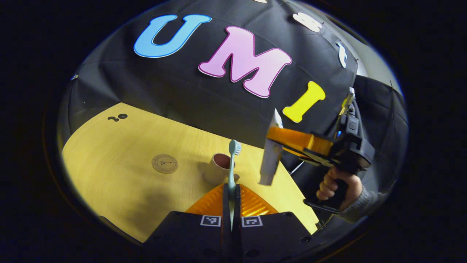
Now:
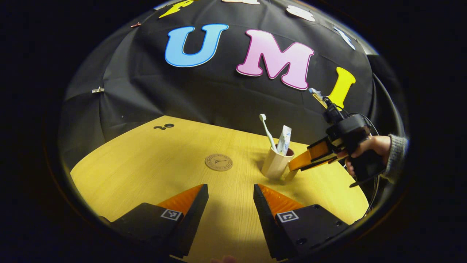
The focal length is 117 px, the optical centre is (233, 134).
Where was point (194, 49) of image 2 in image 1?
[164, 40]
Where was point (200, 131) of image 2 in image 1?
[152, 126]
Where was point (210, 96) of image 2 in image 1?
[167, 90]
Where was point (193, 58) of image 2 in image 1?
[158, 49]
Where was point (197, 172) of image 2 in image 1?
[144, 172]
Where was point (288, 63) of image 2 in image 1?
[257, 68]
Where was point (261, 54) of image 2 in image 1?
[231, 54]
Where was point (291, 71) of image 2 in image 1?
[257, 77]
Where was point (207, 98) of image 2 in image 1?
[163, 91]
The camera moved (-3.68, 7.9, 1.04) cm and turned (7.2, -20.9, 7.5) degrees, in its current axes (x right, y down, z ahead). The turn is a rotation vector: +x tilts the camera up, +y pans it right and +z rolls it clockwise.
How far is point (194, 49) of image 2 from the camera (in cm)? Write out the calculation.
Same point in image 1: (164, 40)
Lens distortion: too large to triangulate
Estimated depth ≈ 40.0 cm
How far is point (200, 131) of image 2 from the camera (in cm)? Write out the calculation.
Same point in image 1: (152, 126)
Lens distortion: too large to triangulate
Estimated depth ≈ 57.2 cm
